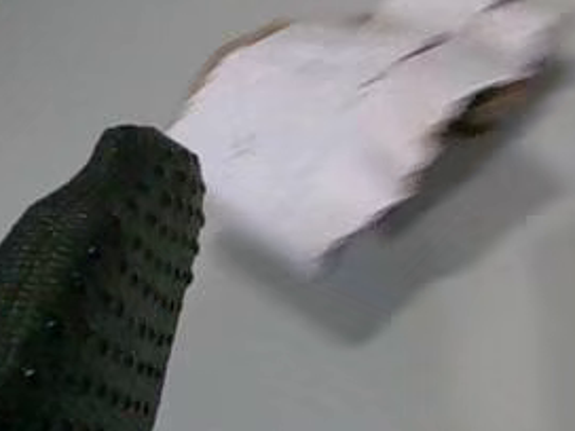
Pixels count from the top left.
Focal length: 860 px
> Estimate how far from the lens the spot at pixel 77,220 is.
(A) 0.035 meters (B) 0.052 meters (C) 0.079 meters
(C) 0.079 meters
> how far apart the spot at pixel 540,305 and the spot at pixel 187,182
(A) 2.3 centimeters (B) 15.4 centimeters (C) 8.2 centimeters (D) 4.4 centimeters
(C) 8.2 centimeters
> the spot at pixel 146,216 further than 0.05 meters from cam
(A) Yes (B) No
(A) Yes
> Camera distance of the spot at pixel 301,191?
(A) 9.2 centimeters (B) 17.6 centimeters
(B) 17.6 centimeters
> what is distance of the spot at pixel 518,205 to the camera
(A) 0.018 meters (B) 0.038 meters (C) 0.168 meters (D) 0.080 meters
(C) 0.168 meters
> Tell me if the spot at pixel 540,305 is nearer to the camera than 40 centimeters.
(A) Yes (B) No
(A) Yes
